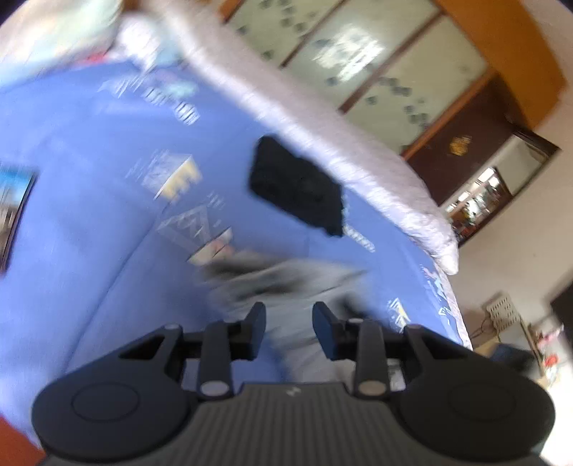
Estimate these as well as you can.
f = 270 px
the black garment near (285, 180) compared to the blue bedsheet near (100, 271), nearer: the blue bedsheet
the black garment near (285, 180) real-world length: 224 mm
